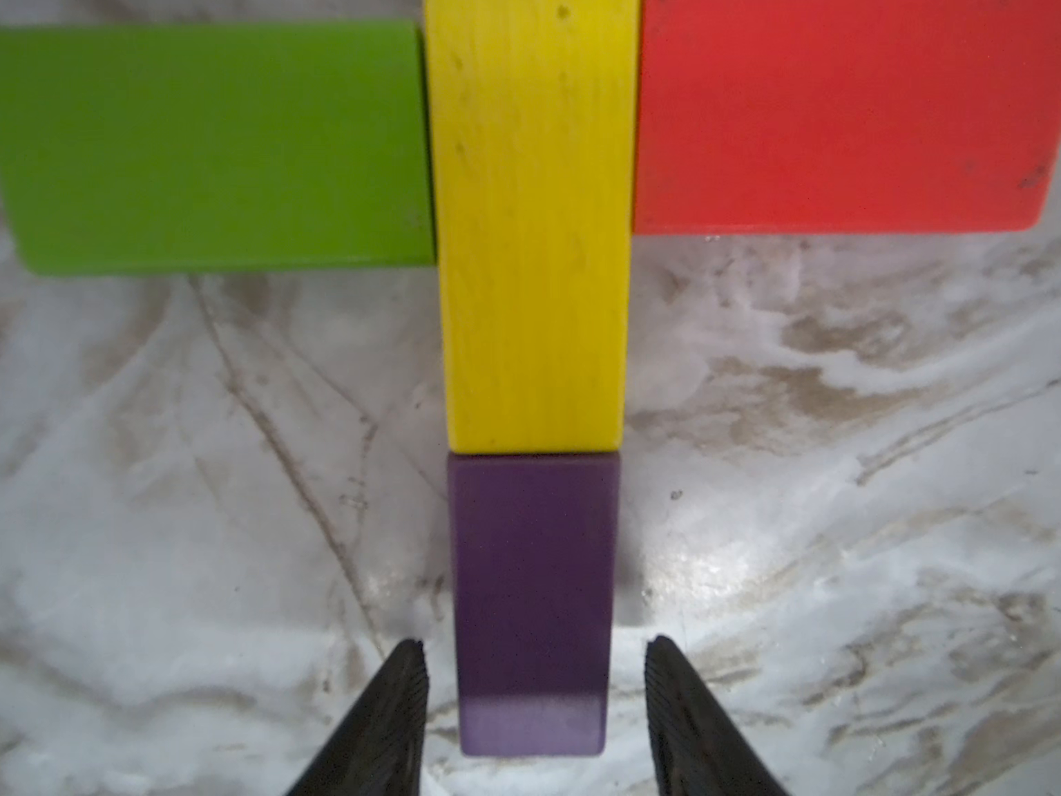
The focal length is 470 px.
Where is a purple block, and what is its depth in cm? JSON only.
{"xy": [534, 599], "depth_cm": 8.4}
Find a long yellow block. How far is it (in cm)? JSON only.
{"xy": [534, 209], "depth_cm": 6.7}
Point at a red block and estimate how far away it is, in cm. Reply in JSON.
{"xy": [845, 103], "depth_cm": 6.4}
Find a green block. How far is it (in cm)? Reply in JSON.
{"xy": [207, 145], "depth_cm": 6.4}
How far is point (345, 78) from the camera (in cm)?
6.2
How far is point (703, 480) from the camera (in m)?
0.094
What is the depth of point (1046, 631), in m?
0.106
